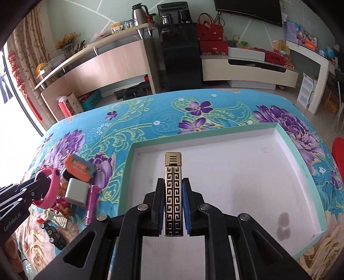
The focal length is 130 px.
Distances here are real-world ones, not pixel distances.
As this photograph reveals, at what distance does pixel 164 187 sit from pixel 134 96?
1.138 meters

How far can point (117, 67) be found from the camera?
114.9cm

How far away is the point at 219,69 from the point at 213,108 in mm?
1047

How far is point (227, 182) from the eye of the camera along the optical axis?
17.9 cm

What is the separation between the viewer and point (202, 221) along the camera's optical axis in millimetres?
67

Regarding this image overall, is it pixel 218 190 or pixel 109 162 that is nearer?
pixel 218 190

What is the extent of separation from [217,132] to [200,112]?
0.323 feet

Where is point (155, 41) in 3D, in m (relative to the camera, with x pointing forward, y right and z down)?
(1.039, -0.167, -1.101)

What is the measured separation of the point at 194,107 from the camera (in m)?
0.311

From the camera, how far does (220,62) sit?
3.222 ft

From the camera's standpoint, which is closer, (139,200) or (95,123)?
(139,200)

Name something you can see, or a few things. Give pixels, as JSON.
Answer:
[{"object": "mint-edged tray", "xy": [286, 138]}, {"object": "pink watch", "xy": [52, 186]}]

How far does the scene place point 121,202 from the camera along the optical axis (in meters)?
0.162

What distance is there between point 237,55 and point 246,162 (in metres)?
1.310

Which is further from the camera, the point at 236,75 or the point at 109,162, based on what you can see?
the point at 236,75

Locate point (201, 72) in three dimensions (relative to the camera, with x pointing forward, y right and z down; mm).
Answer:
(1059, 277, -704)

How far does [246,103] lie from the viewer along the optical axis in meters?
0.293

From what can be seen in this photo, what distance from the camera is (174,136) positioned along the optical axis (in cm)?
22.2
